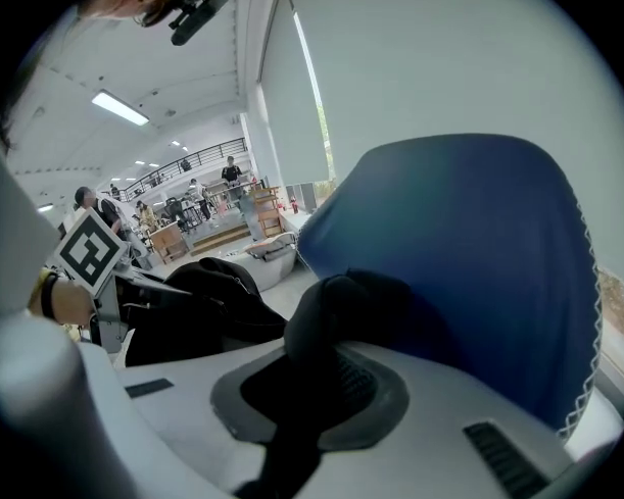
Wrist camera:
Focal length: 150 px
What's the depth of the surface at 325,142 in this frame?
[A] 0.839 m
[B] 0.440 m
[A] 0.839 m

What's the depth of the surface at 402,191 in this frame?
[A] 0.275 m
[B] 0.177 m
[B] 0.177 m

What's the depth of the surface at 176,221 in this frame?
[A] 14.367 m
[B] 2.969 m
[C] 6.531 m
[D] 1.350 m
[B] 2.969 m

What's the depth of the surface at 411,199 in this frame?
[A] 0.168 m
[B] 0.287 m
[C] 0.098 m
[A] 0.168 m

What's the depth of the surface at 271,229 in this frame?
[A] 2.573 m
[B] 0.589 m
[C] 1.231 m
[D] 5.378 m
[A] 2.573 m

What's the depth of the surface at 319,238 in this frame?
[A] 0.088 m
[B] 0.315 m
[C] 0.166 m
[B] 0.315 m

